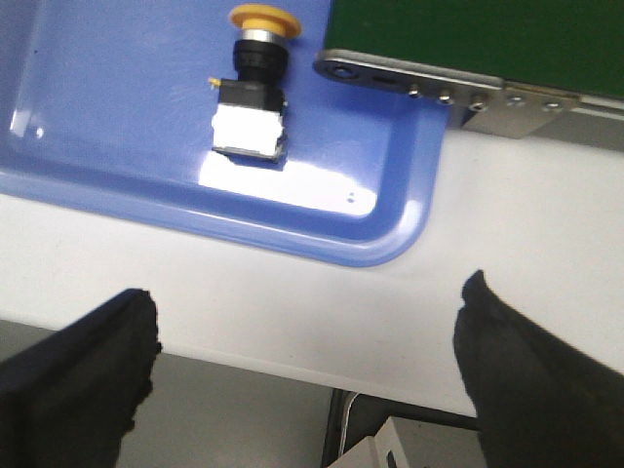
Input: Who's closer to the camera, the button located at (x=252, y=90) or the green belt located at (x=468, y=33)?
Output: the green belt
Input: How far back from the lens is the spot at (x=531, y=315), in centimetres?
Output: 26.9 cm
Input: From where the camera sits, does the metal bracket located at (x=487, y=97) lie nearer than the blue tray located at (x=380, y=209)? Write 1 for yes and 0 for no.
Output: 1
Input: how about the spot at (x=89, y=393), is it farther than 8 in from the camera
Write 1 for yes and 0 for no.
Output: 0
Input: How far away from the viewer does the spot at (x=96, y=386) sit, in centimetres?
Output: 8.4 cm
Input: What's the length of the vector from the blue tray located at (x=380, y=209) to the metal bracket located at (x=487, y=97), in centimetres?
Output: 8.1 cm
